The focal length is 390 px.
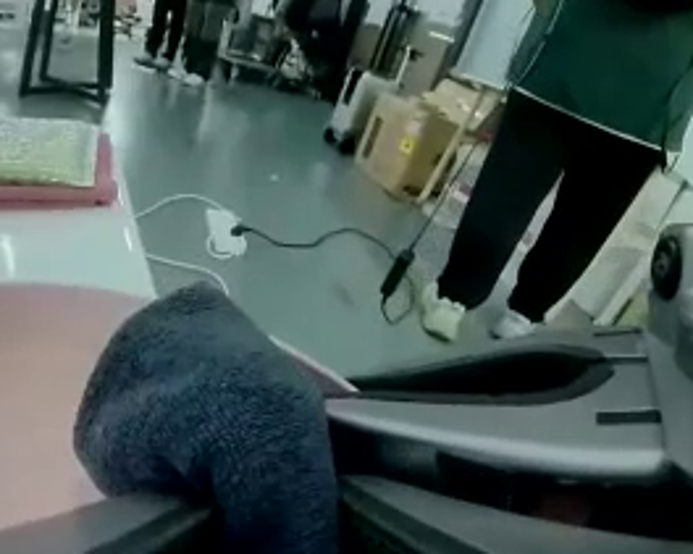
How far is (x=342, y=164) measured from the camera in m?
2.404

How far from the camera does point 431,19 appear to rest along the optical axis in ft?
10.646

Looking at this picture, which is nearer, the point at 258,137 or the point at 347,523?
the point at 347,523

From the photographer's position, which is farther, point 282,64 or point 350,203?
point 282,64

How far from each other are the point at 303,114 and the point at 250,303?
2.633 m

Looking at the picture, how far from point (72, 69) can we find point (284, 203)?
1812 mm

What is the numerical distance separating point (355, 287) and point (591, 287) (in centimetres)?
129.3

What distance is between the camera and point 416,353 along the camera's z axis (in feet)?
3.733

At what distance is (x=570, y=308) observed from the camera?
183.6 cm

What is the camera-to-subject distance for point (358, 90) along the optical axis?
2.488 meters

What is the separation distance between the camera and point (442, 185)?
7.536 feet

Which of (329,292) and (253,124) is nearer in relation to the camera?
(329,292)

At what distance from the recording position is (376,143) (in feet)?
7.796

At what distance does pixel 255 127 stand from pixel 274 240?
1.404 metres

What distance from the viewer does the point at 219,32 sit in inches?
105.42

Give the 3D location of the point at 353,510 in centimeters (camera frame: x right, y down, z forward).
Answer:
(0.3, 5.7, 8.9)

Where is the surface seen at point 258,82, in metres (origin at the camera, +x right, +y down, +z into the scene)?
(-0.849, -1.997, 3.776)

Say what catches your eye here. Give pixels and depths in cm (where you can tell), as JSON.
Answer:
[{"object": "person", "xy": [612, 64]}, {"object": "cloth", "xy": [232, 484], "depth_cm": 8.0}]
